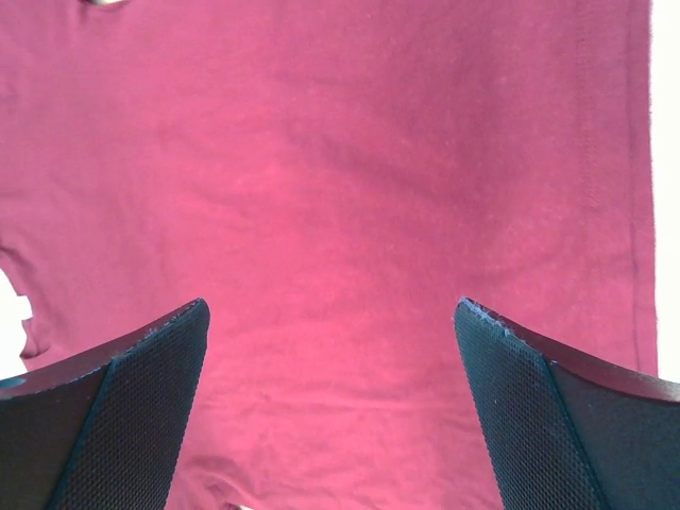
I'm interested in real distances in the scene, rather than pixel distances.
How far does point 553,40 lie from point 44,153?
457 mm

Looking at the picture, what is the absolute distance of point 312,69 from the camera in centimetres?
29.4

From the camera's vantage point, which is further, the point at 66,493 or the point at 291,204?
the point at 291,204

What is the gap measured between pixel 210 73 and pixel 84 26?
138mm

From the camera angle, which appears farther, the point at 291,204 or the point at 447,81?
the point at 291,204

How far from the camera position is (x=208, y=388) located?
1.338ft

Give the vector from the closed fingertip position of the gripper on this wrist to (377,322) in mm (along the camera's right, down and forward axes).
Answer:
(34, 34, 175)

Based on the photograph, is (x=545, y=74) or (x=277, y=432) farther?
(x=277, y=432)

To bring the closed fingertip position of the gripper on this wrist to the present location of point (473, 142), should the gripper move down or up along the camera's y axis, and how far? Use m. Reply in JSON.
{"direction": "up", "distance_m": 0.092}

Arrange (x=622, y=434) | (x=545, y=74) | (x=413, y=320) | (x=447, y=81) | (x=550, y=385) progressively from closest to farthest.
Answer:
(x=622, y=434), (x=550, y=385), (x=545, y=74), (x=447, y=81), (x=413, y=320)

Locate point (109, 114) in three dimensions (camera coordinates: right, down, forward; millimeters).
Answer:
(-204, -126, 369)

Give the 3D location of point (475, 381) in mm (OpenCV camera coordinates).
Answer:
(45, 41, 130)

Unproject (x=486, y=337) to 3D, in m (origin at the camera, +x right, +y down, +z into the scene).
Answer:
(0.044, 0.025, 0.120)

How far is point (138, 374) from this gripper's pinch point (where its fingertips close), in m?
0.07

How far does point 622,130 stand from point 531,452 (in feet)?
0.73

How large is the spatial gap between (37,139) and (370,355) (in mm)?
391

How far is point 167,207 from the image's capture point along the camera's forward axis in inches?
14.63

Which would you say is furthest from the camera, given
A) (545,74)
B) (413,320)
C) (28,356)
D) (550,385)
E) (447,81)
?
(28,356)

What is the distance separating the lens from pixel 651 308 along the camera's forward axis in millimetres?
254

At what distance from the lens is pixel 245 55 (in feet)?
1.01

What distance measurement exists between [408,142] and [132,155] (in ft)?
0.83

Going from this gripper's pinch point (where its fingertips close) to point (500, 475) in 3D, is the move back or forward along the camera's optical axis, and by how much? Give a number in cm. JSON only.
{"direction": "back", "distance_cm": 3.9}

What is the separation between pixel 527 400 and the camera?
0.310ft

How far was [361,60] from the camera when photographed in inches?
11.02

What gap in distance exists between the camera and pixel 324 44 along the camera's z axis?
0.29 metres

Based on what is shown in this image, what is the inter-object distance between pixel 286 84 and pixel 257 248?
13.2cm

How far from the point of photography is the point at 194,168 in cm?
35.0
